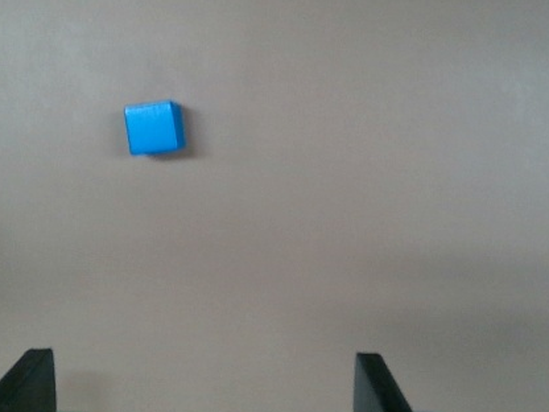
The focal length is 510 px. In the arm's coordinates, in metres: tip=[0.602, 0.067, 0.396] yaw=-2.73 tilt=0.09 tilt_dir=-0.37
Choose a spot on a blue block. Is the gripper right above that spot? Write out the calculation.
Blue block: at (153, 124)
Spot straight below the gripper: (253, 213)
Gap right in the picture: about -0.097 m
Gap up in the picture: about 0.096 m
Picture right, in the arm's axes = (cos(yaw), sin(yaw)) = (cos(-2.73), sin(-2.73)) = (-0.916, -0.400)
Picture up, in the arm's axes = (-sin(yaw), cos(yaw)) = (0.400, -0.916)
Move = gap right * picture right + gap up * picture up = -0.097 * (-0.916, -0.400) + 0.096 * (0.400, -0.916) = (0.127, -0.049) m
Goal = tip + move = (0.602, 0.067) + (0.127, -0.049) = (0.729, 0.018) m
Distance to move = sqrt(0.127^2 + (-0.049)^2) = 0.136 m
Lined up (within 0.02 m)? 0.136 >= 0.02, so no
